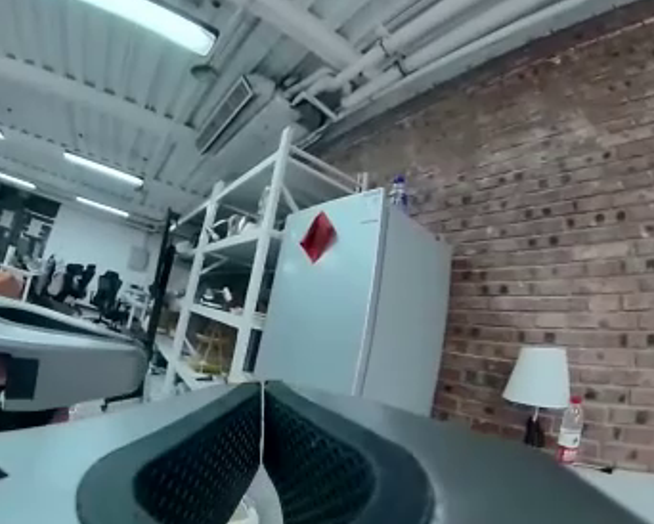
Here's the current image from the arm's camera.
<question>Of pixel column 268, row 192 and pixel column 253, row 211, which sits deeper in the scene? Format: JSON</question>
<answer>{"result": "pixel column 253, row 211"}</answer>
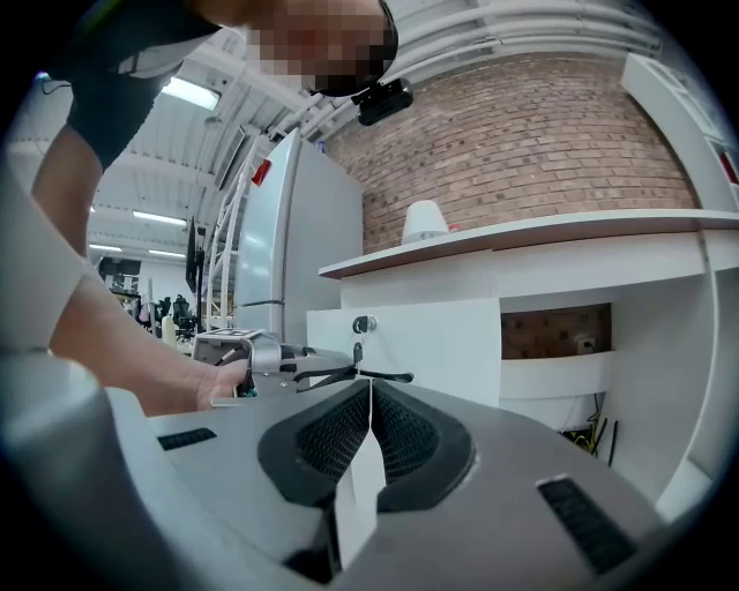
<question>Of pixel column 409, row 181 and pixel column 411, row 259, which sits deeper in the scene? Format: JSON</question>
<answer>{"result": "pixel column 409, row 181"}</answer>
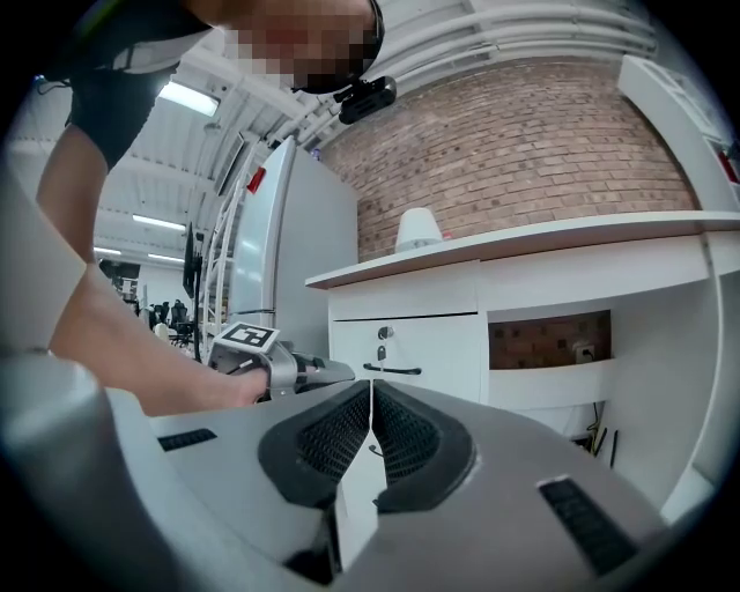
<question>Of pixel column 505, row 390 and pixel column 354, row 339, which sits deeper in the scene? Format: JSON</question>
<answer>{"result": "pixel column 505, row 390"}</answer>
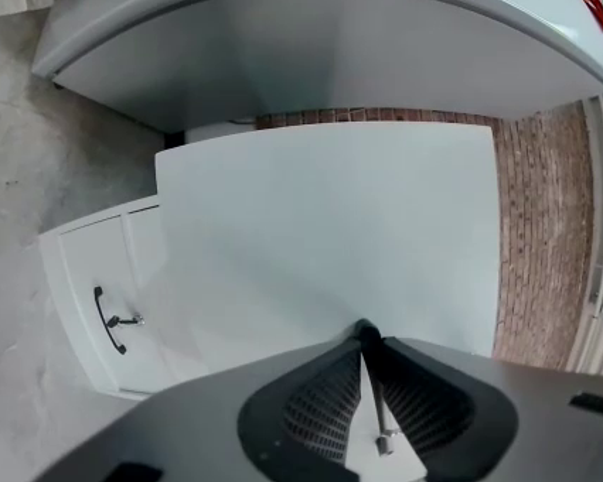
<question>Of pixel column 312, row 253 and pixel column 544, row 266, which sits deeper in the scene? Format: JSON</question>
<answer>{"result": "pixel column 544, row 266"}</answer>
